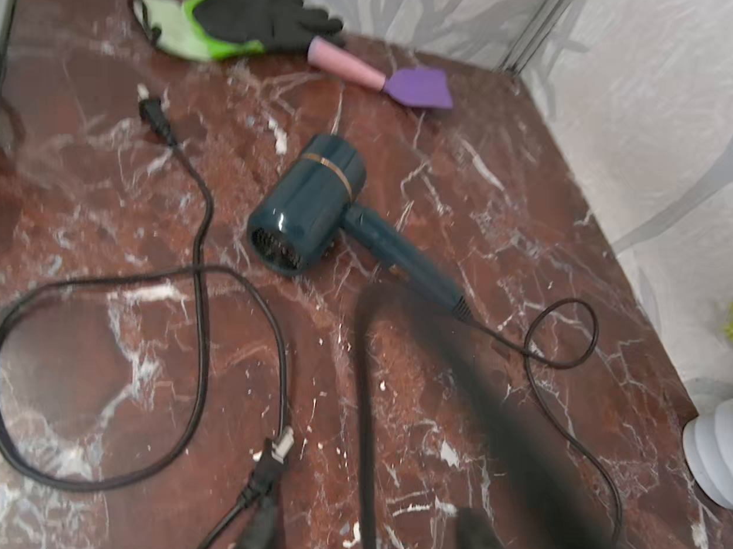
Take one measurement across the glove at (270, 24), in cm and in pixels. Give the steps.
Physical span ≈ 23.6 cm
Edge pixels: (143, 27), (341, 23)
Apparent span = √((341 − 143)² + (27 − 23)²) = 198 px
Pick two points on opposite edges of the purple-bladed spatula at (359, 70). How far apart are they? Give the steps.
Physical span ≈ 19.8 cm
Edge pixels: (307, 57), (450, 94)
Apparent span = √((450 − 307)² + (94 − 57)²) = 148 px
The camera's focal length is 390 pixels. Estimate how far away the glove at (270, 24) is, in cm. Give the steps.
Depth = focal length × physical span ÷ apparent span = 390 × 23.6 ÷ 198 = 46.5 cm
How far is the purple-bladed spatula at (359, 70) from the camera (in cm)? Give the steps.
Depth = focal length × physical span ÷ apparent span = 390 × 19.8 ÷ 148 = 52.2 cm
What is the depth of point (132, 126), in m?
0.363
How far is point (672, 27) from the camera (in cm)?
52.4
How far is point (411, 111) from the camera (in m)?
0.534
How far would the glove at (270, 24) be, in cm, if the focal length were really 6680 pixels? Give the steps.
Depth = focal length × physical span ÷ apparent span = 6680 × 23.6 ÷ 198 = 796.2 cm
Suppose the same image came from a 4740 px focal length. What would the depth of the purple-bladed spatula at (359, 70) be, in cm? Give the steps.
Depth = focal length × physical span ÷ apparent span = 4740 × 19.8 ÷ 148 = 634.1 cm
